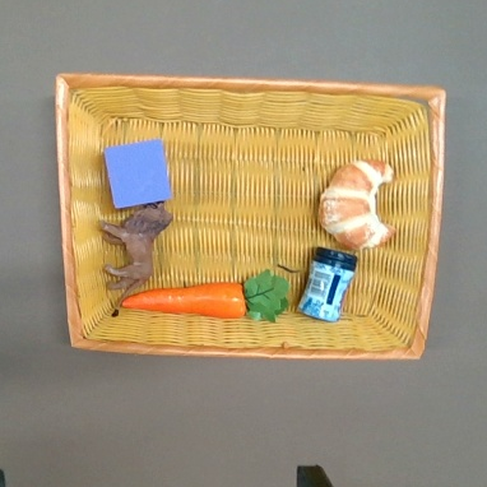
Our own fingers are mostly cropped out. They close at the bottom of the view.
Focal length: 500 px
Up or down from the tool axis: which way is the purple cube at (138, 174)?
For pointing at the purple cube at (138, 174), the required vertical shift in gripper coordinates is up.
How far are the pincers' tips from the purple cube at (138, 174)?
The fingertips are 38.2 centimeters from the purple cube at (138, 174).
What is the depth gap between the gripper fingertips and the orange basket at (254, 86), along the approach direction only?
34.2 centimeters from the fingertips.
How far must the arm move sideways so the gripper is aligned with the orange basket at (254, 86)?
Approximately 8.0 centimeters right.
